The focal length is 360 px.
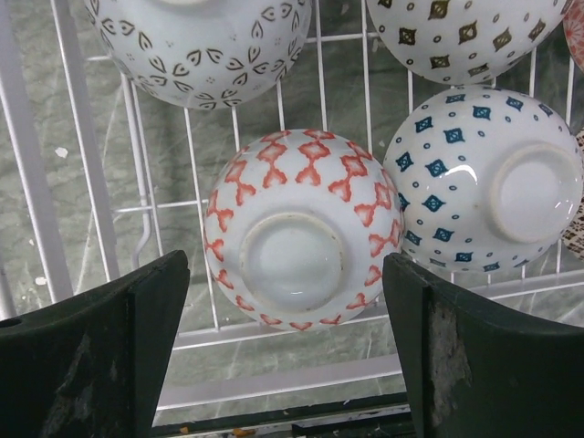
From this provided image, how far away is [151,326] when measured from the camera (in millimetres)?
113

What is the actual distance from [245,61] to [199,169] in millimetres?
106

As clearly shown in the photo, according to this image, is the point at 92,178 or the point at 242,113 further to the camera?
the point at 242,113

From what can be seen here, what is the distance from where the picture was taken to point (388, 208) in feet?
0.573

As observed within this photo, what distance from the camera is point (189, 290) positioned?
271 millimetres

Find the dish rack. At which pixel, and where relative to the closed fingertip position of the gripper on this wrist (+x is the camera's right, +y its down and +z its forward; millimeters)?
[265,384], offset (-14, 66, 27)

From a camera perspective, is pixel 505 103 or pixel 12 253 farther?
pixel 12 253

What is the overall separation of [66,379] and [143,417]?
0.045 metres

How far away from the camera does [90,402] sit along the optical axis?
8.0 cm

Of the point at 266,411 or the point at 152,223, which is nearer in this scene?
the point at 152,223

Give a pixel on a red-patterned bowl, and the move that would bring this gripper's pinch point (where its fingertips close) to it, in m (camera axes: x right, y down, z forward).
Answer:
(301,228), offset (0.004, -0.011, 0.010)

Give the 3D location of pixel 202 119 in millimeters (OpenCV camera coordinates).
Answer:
(-67, -67, 248)

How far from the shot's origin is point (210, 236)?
0.595 feet

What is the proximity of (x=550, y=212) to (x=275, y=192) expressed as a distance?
0.452 feet

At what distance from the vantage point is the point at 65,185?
247mm

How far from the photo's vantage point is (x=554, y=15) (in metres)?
0.174

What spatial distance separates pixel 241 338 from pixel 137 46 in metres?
0.168

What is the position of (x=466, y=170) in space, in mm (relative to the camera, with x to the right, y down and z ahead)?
(84, -23, 178)

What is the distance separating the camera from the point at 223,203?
0.578ft
